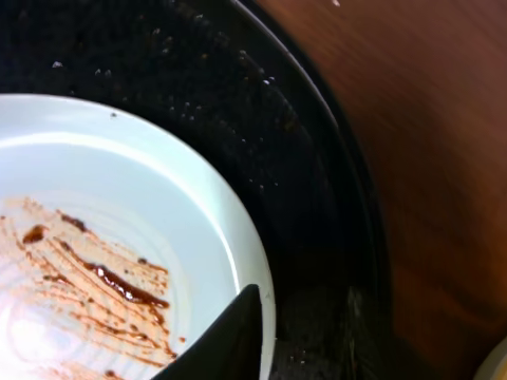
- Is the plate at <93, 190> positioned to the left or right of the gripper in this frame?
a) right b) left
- b)
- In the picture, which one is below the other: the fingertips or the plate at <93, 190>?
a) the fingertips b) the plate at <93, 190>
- a)
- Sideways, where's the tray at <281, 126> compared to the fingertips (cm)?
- left: 1.1 centimetres
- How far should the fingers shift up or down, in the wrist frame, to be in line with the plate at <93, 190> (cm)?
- up: 0.9 centimetres
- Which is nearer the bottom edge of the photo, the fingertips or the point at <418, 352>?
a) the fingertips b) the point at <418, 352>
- b)
